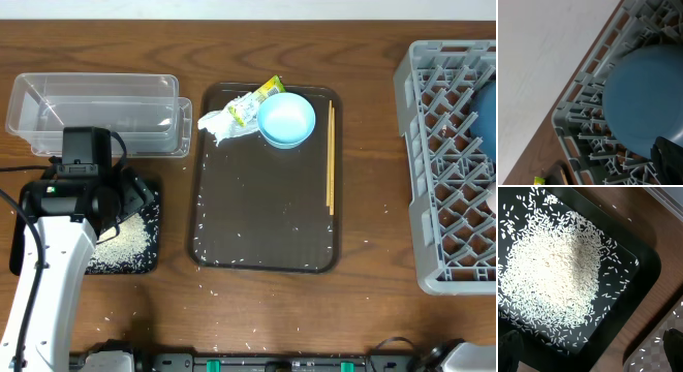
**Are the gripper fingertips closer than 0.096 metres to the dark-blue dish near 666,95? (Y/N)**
N

